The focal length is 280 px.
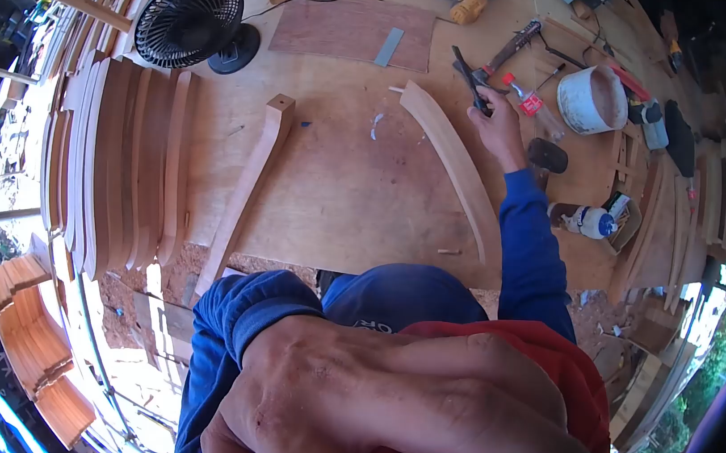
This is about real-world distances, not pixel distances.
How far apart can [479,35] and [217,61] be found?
2.142ft

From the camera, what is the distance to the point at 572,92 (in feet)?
1.363

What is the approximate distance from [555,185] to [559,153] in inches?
2.81

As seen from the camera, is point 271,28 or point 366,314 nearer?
point 366,314

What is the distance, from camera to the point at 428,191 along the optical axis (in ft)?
1.839

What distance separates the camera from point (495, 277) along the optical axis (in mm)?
539

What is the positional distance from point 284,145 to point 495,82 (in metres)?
0.487

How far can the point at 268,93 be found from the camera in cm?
54.8

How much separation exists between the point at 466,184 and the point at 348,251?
283mm

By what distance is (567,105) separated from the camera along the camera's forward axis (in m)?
0.450

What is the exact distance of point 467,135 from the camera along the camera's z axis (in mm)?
518

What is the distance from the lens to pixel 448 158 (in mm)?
506

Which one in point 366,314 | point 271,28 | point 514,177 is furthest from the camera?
point 271,28

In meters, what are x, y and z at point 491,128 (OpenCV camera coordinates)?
(0.196, -0.145, 0.364)

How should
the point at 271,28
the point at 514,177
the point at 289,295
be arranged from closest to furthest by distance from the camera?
the point at 289,295 < the point at 514,177 < the point at 271,28

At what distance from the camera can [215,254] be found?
55.5 cm

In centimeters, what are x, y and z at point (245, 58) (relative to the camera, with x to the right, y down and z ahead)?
(-27.6, -40.2, 52.3)

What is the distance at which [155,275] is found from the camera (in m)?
1.419

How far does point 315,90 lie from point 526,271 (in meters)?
0.538

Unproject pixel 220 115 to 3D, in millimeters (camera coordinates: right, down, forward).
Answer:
(-338, -265, 556)

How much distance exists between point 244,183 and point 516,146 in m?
0.514

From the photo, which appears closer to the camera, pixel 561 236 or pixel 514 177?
pixel 514 177
